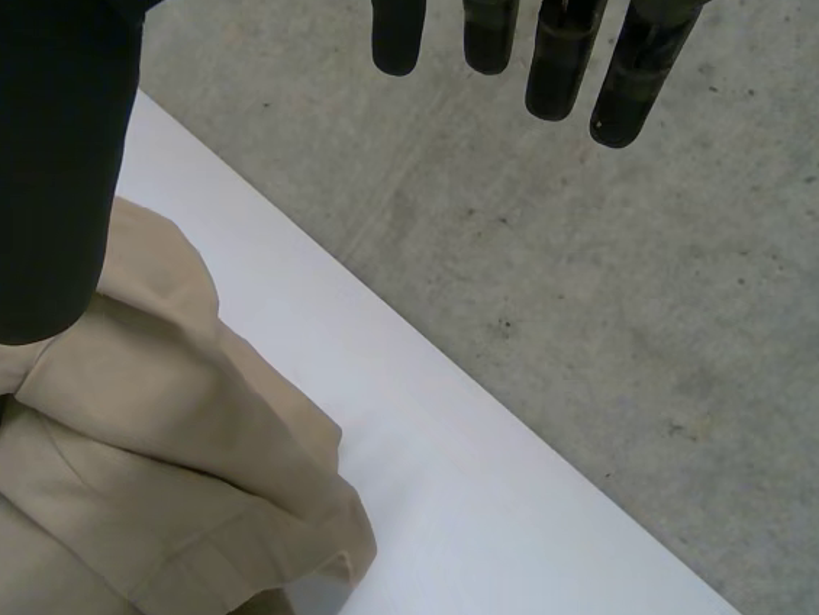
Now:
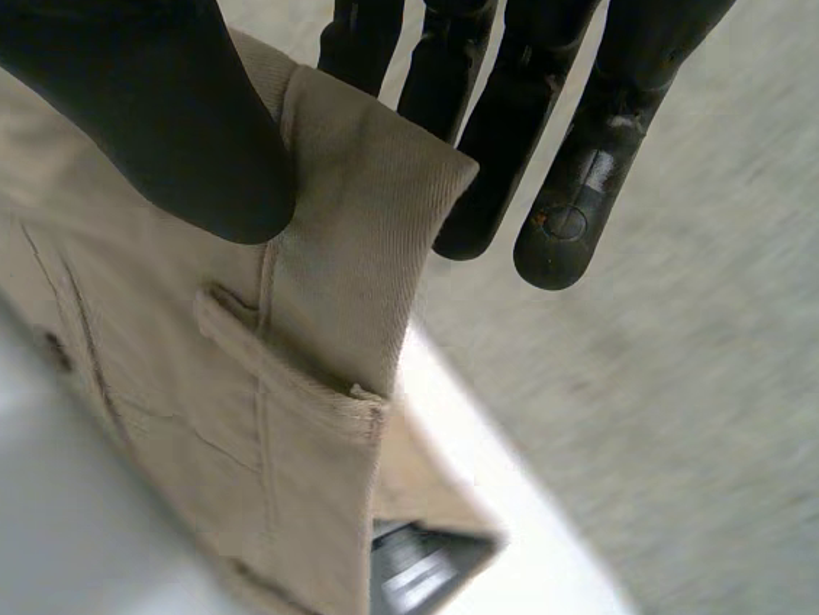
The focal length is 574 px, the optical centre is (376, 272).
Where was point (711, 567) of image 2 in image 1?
out of view
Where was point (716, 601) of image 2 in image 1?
out of view
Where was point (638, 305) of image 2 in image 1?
[718, 335]
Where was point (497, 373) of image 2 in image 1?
[586, 429]
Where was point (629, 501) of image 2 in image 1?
[762, 544]
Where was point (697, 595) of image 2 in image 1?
out of view
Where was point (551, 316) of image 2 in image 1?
[628, 362]
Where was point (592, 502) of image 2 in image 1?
[720, 550]
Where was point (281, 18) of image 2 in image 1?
[301, 127]
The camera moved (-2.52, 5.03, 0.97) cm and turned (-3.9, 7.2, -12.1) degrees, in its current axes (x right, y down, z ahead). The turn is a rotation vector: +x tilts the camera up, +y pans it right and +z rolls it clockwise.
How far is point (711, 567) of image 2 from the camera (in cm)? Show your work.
In image 1: out of view, so can't triangulate
Estimated depth ≈ 60.0 cm
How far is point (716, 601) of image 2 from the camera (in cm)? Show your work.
In image 1: out of view, so can't triangulate
Estimated depth ≈ 60.1 cm
